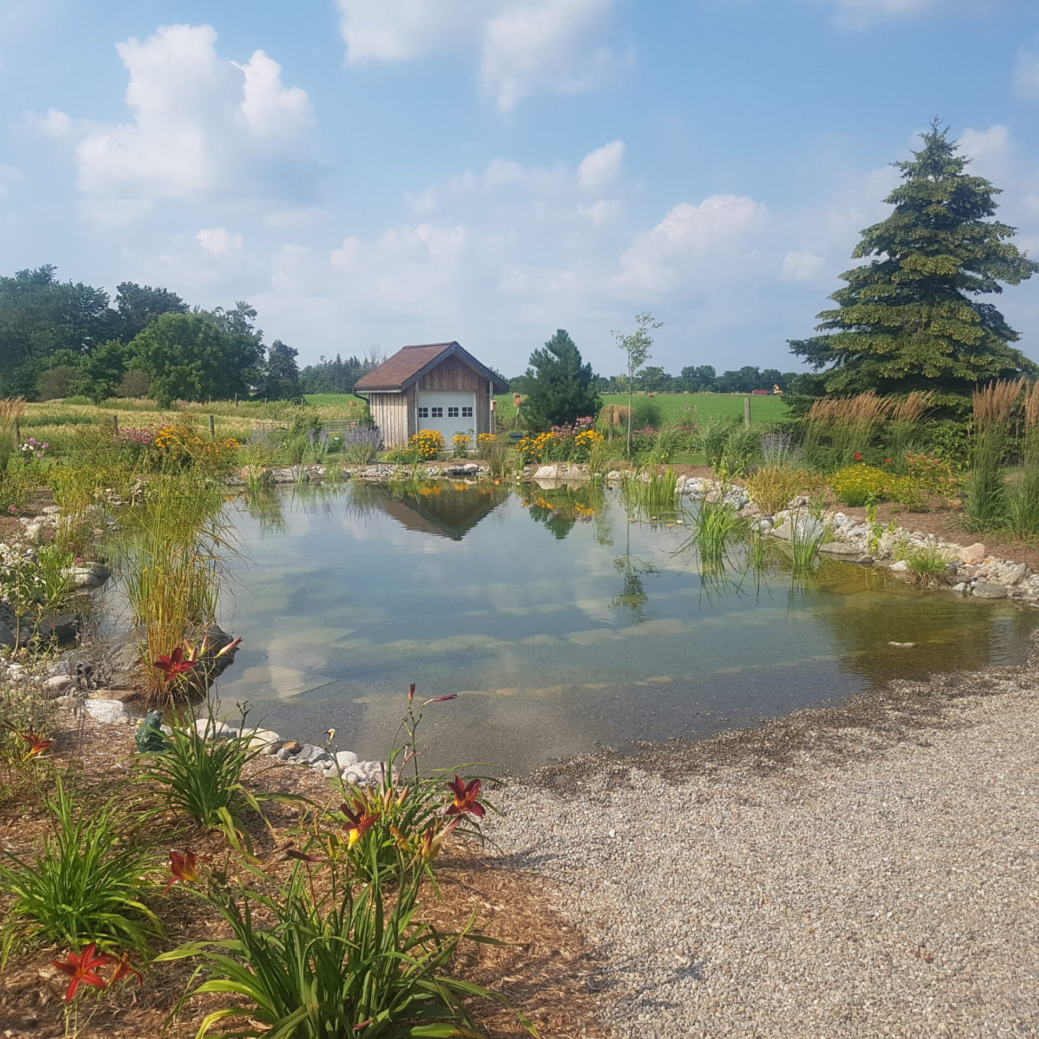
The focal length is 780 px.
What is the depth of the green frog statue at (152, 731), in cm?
357.8
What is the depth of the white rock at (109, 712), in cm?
442.6
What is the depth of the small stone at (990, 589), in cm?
825.0
